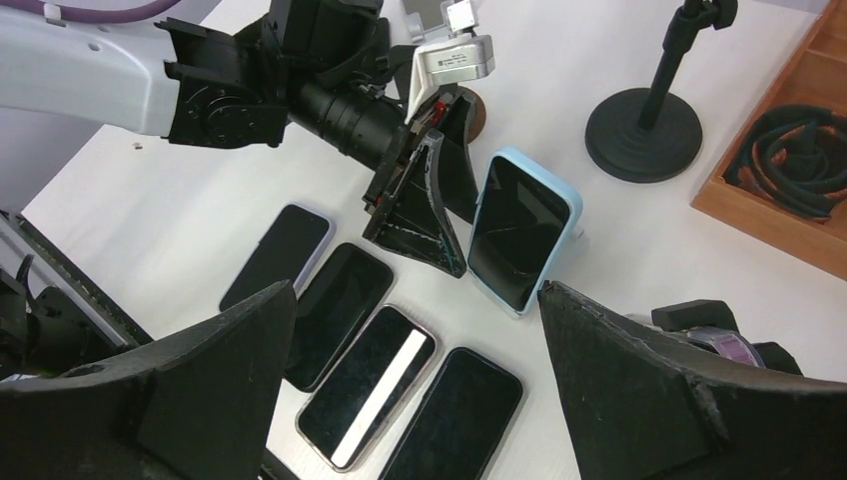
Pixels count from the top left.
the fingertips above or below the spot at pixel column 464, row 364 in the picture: Above.
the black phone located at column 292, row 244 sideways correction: Left by 0.143 m.
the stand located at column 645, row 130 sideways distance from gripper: Right by 0.232 m.
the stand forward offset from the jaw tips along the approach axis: 0.286 m.
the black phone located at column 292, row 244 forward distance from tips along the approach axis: 0.221 m.
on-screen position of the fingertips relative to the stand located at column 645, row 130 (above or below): Below.
